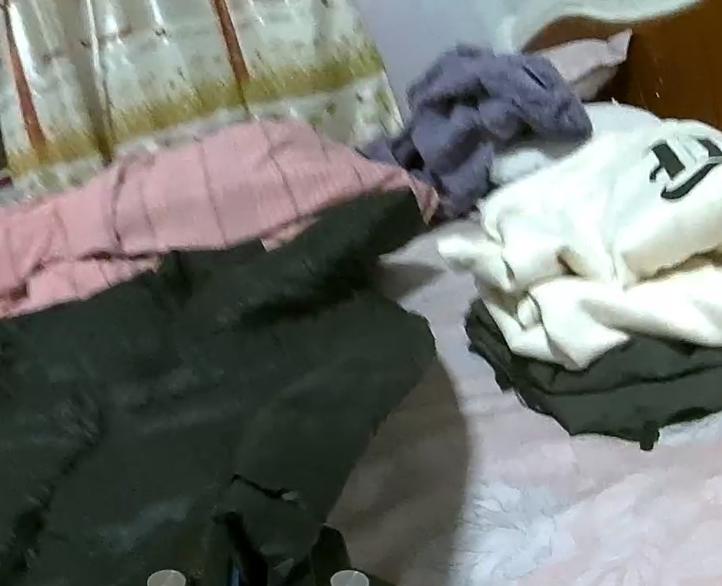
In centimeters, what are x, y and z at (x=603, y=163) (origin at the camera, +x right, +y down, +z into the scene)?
(23.1, -12.4, 41.2)

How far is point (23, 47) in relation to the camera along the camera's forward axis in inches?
43.11

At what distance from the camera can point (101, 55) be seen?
123.3 centimetres

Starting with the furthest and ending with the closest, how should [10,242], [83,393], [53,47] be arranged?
[53,47] → [10,242] → [83,393]

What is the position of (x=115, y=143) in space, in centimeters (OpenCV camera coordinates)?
(-70.5, -47.1, 130.2)

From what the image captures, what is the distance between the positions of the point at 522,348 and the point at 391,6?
1390 millimetres

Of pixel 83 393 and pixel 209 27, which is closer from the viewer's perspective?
pixel 83 393

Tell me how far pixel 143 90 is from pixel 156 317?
0.996 m

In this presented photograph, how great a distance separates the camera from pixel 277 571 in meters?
0.084

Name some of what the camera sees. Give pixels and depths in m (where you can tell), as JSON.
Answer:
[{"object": "purple fleece", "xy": [480, 107], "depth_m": 0.708}, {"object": "cream sweatshirt", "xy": [648, 250], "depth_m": 0.274}, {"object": "folded dark garment", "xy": [680, 378]}]

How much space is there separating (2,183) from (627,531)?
187.8cm

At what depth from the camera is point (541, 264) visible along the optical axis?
29.3 centimetres

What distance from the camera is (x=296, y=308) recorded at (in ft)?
1.584

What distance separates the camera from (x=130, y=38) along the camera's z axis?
46.81 inches

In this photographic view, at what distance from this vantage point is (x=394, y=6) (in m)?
1.352

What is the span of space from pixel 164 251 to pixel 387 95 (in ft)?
3.108

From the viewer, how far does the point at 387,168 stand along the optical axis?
801 mm
